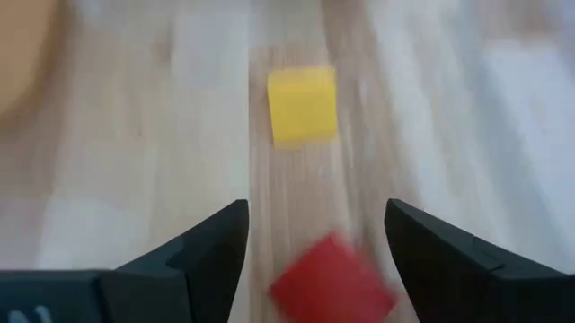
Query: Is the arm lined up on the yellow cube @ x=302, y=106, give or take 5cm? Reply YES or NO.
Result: YES
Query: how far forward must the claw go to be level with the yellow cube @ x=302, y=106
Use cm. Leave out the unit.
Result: 3.8
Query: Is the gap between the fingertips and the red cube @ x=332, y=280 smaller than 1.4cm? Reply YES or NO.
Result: NO
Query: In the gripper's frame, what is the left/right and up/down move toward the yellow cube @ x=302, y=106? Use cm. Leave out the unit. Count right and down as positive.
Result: -0.6, -3.4
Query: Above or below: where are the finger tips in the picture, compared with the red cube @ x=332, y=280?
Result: above
